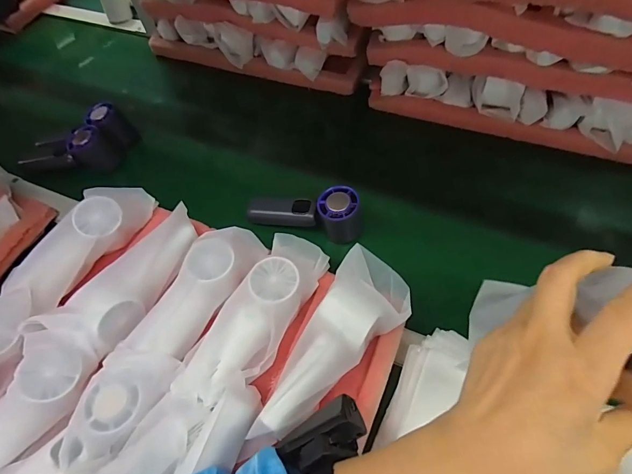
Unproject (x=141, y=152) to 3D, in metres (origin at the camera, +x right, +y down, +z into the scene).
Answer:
(-0.305, -0.147, 0.639)

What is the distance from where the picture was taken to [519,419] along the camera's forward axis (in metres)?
0.199

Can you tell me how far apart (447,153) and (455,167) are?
31 mm

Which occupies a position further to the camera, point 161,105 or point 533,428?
point 161,105

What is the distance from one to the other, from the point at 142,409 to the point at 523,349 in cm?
31.6

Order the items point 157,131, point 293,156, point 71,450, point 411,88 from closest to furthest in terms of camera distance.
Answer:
point 71,450
point 411,88
point 157,131
point 293,156

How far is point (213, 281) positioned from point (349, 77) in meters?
0.438

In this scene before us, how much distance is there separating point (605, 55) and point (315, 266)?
41.8cm

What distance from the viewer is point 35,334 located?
360 millimetres

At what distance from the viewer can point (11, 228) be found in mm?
515

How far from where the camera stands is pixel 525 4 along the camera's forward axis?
1.402 feet

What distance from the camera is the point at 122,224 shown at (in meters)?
0.454

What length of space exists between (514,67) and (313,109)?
34.4 centimetres

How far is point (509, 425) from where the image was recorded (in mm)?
201

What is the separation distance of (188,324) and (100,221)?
0.184m

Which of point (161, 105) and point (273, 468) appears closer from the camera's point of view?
point (273, 468)

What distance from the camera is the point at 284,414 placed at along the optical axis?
321 mm

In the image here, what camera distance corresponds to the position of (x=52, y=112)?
799 mm

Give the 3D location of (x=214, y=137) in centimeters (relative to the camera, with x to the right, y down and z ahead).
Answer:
(-19.8, -19.4, 71.2)

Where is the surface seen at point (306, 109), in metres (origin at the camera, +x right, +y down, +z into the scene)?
(-0.018, -0.246, 0.711)

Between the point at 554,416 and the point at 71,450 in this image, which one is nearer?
the point at 554,416

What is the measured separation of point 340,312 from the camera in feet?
1.197

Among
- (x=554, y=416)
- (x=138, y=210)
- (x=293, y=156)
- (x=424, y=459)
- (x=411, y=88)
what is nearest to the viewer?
(x=554, y=416)
